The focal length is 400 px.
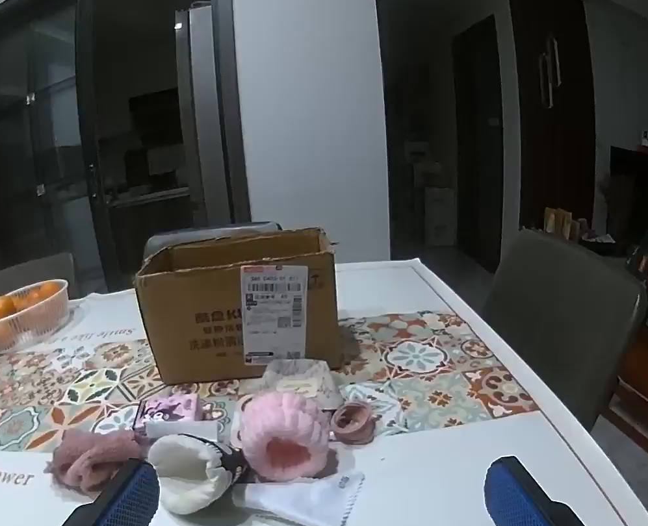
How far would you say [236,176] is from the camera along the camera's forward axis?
165.2 cm

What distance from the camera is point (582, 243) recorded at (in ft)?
7.450

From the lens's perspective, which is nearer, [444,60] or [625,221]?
[625,221]

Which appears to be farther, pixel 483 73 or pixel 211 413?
pixel 483 73

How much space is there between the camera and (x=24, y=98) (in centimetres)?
152.7

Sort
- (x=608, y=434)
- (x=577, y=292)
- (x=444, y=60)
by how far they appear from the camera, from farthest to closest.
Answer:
(x=444, y=60) > (x=608, y=434) > (x=577, y=292)

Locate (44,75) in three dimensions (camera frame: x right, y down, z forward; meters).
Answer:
(-1.376, -1.047, 1.512)

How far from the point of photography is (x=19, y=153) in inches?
63.23

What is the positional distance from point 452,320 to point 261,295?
32.0 centimetres

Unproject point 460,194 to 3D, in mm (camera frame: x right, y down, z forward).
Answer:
(1274, -685, 3620)

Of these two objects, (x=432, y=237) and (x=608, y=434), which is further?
(x=432, y=237)

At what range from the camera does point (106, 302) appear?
0.821 metres

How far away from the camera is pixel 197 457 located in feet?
0.889

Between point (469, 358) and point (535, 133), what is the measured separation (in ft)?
8.111

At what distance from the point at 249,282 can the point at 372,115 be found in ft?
4.490

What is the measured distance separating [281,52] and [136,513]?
172.3 centimetres

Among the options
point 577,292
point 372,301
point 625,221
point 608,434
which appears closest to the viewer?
point 577,292

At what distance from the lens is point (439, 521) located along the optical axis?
0.254 metres

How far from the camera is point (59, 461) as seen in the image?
0.911 ft

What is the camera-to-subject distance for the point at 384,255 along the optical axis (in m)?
1.780

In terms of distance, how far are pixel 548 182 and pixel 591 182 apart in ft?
1.346

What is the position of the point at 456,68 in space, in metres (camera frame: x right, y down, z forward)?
(1.197, -1.860, 3.279)

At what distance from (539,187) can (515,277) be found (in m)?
2.221
